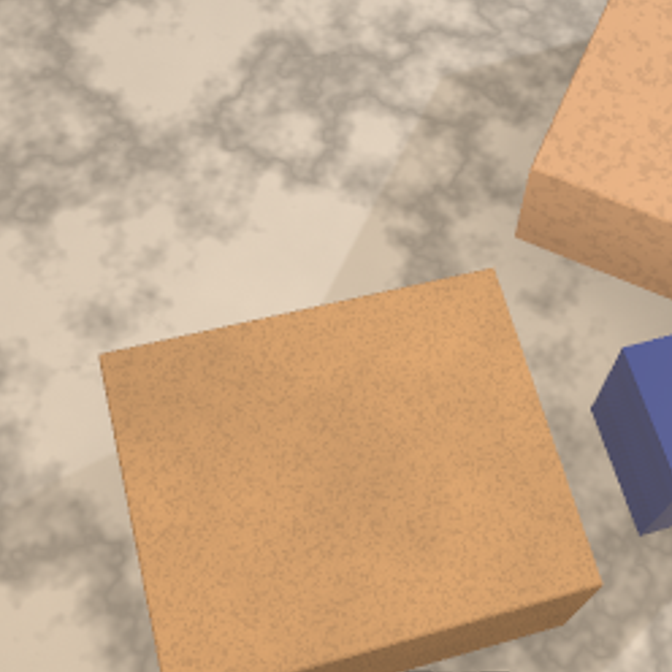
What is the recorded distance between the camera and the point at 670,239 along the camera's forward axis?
36.6 cm

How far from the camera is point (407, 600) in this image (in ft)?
0.906

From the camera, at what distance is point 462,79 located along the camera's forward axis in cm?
45.3

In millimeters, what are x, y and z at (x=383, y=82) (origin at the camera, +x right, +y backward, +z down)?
(23, -453, -111)

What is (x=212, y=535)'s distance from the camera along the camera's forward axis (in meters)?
0.288

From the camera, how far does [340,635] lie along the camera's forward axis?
0.895 ft

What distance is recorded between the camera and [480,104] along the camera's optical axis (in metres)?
0.446

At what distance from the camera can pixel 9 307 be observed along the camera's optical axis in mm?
408

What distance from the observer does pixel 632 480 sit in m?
0.347
